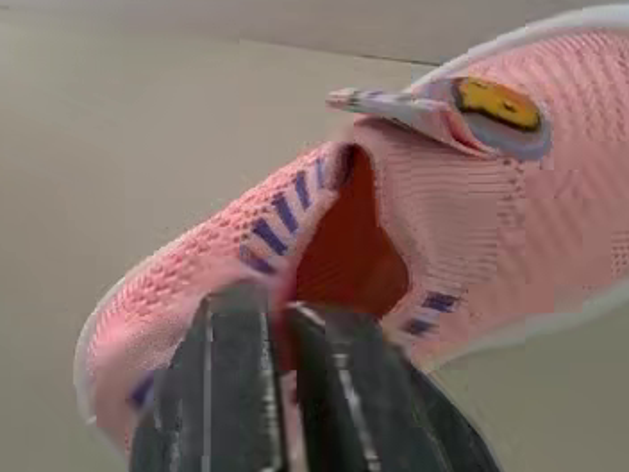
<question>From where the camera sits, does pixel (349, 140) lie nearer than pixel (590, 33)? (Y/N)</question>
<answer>Y</answer>
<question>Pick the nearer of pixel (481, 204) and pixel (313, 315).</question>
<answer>Pixel (313, 315)</answer>
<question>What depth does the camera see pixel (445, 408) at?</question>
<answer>Approx. 0.075 m</answer>
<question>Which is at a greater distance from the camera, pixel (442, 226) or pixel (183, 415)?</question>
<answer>Pixel (442, 226)</answer>
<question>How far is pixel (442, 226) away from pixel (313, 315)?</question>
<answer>Approx. 0.054 m</answer>
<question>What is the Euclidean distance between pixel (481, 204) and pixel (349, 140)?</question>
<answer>Approx. 0.029 m</answer>
